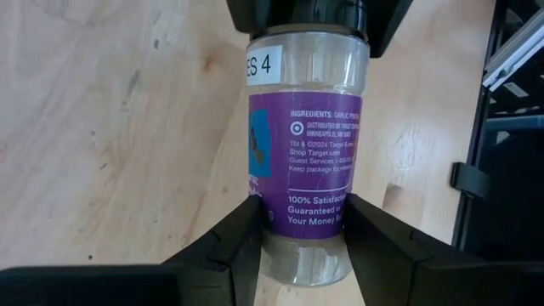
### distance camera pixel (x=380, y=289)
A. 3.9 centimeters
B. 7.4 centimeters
B

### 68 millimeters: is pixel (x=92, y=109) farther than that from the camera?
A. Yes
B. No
A

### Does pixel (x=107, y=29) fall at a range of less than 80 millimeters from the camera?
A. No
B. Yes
A

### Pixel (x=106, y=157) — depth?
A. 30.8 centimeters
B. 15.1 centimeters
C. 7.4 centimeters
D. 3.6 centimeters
B

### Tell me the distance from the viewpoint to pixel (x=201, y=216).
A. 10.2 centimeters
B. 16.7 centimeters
B

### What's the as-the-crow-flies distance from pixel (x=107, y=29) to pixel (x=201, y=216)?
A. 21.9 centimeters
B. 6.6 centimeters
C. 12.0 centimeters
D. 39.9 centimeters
C

